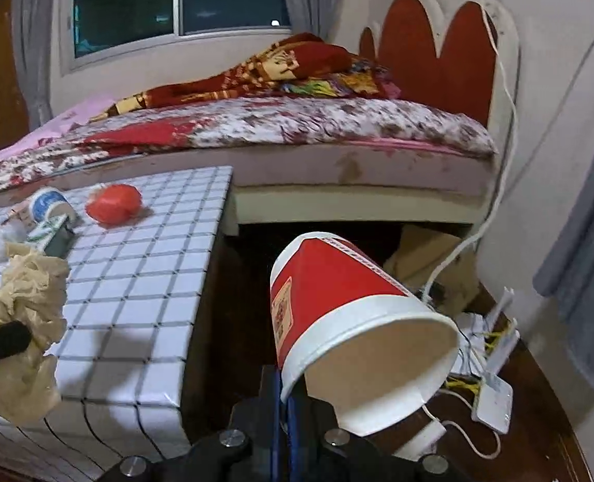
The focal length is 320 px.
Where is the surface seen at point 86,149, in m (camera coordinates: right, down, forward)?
(-0.501, -0.245, 0.632)

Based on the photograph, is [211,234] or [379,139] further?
[379,139]

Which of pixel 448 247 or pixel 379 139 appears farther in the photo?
pixel 448 247

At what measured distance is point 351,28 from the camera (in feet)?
5.713

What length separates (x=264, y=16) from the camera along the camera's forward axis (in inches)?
68.62

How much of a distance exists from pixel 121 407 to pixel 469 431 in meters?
0.706

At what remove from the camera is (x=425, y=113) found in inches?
28.85

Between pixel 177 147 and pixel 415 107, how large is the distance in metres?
0.592

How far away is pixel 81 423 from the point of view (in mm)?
165

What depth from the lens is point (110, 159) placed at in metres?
0.644

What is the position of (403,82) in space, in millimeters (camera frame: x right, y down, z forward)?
(475, -721, 1246)

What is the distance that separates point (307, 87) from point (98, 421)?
1.422 metres

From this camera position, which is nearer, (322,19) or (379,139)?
(379,139)

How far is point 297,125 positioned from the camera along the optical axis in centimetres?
68.8

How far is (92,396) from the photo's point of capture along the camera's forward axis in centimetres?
17.3

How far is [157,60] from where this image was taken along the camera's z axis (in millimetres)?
1732

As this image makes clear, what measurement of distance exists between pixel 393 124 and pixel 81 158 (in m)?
0.760
